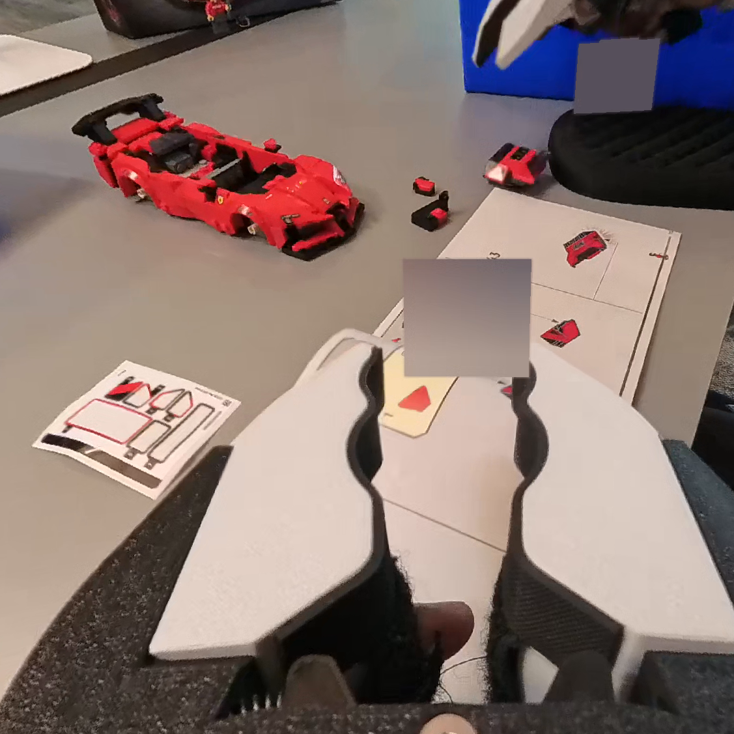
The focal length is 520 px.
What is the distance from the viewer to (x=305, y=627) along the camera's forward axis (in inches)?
2.60

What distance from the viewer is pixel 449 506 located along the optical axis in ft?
0.635

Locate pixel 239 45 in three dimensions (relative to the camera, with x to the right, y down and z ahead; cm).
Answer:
(-12.6, -33.8, 59.6)

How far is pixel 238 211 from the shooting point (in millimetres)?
313

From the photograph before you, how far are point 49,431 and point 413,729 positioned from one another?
0.235 meters

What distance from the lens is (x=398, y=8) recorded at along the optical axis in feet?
2.228

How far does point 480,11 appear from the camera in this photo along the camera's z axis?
16.69 inches

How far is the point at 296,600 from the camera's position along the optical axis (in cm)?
6.9

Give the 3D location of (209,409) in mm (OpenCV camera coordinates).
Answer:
(-66, 19, 244)

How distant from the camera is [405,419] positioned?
22.1cm

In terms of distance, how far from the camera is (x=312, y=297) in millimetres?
292

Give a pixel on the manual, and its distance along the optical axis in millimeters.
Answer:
(582, 294), 272 millimeters
